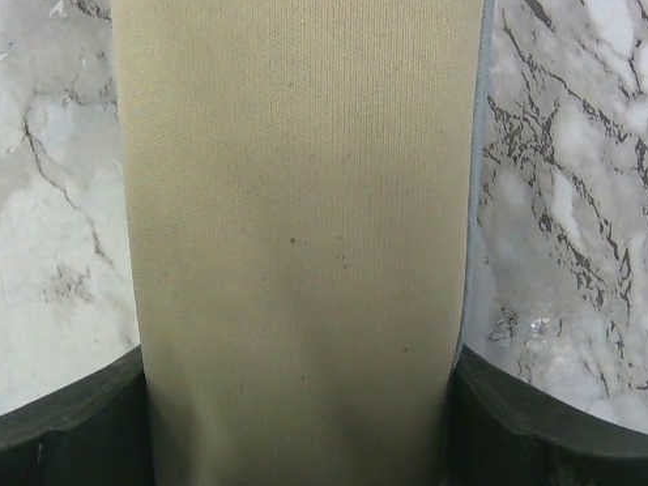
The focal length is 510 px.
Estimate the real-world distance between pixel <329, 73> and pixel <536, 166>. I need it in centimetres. ~8 centimetres
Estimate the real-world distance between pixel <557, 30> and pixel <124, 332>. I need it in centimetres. ~16 centimetres
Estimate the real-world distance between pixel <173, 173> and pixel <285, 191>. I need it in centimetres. ~2 centimetres
